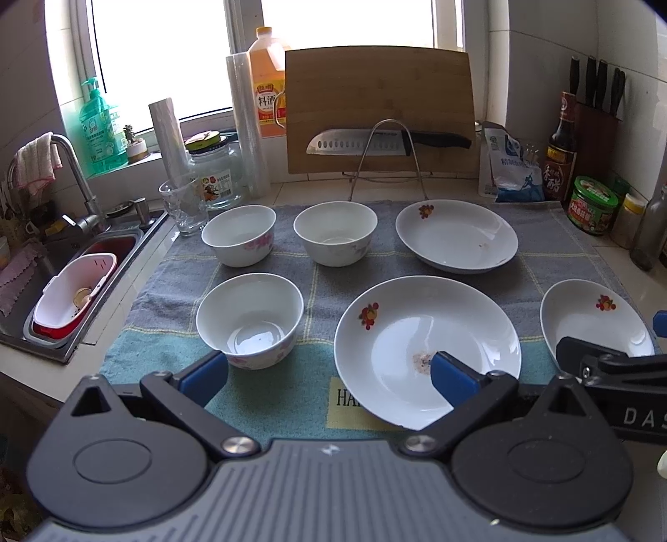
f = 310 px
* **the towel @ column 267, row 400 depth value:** 27 centimeters
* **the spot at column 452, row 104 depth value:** 47 centimeters
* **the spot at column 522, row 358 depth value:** 28 centimeters
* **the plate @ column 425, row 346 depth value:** 30 centimeters
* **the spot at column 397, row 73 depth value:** 46 centimeters
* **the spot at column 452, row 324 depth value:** 31 centimeters
